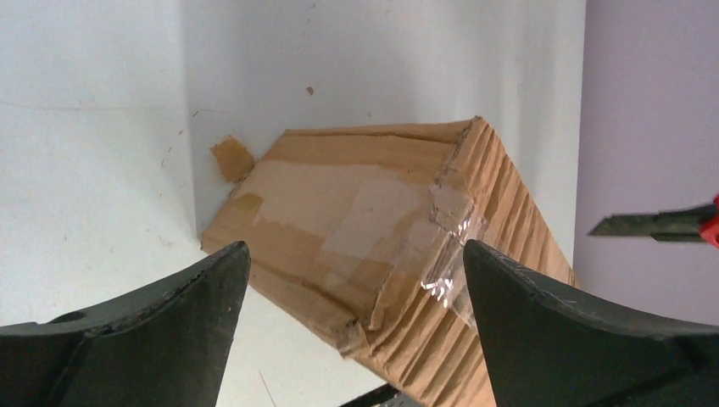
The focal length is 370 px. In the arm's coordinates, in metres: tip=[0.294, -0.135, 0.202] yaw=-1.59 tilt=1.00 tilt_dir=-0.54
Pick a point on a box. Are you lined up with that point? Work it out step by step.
Box: at (355, 209)
Going straight down, the gripper lands at: (266, 226)
Offset right in the picture: about 0.024 m
Offset up in the picture: about 0.012 m
Picture right, in the arm's axes = (cos(yaw), sin(yaw)) = (cos(-1.59), sin(-1.59)) = (-0.019, -1.000)
Picture up, in the arm's axes = (-sin(yaw), cos(yaw)) = (1.000, -0.019)
Move = offset right * picture right + offset up * picture up = 0.024 * (-0.019, -1.000) + 0.012 * (1.000, -0.019) = (0.012, -0.024) m
Target = tip + move = (0.294, -0.135) + (0.012, -0.024) = (0.306, -0.159) m
Distance to move = sqrt(0.012^2 + (-0.024)^2) = 0.027 m
Lined up (within 0.02 m)? 0.027 >= 0.02, so no
